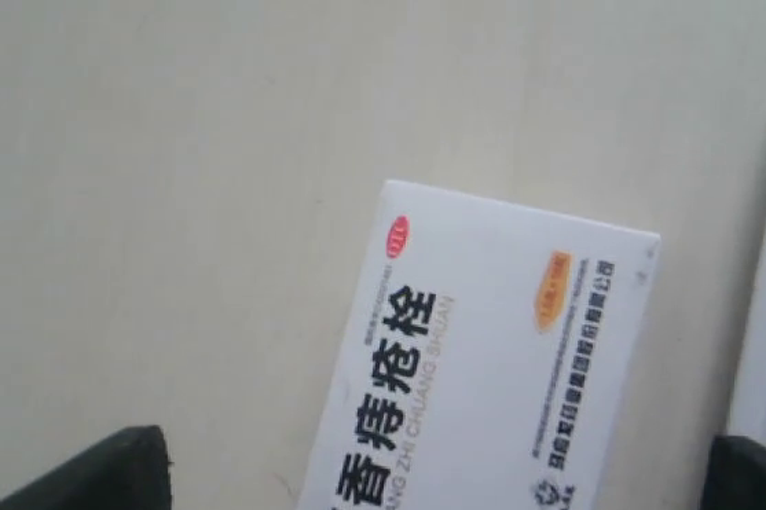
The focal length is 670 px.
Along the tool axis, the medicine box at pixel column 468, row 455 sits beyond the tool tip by 1 centimetre.
